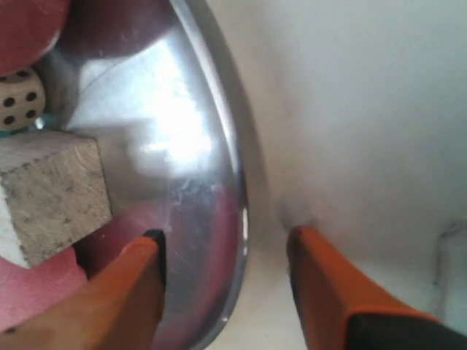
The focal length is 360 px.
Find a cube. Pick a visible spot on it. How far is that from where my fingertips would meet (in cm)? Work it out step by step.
Where the fingertips would meet: at (230, 255), depth ≈ 12.0 cm
Cube: at (48, 189), depth ≈ 15.9 cm
Ahead = object depth - fingertip depth = 15.9 - 12.0 = 3.9 cm
Right of the fingertips ≈ -8.0 cm
Down from the fingertips ≈ -1.9 cm
Distance = sqrt(ahead^2 + right^2 + down^2) = sqrt(3.9^2 + (-8.0)^2 + (-1.9)^2) = 9.1 cm
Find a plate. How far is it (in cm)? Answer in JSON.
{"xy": [160, 138], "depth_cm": 15.1}
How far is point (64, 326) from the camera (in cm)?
6.4
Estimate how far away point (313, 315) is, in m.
0.10
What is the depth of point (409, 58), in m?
0.10
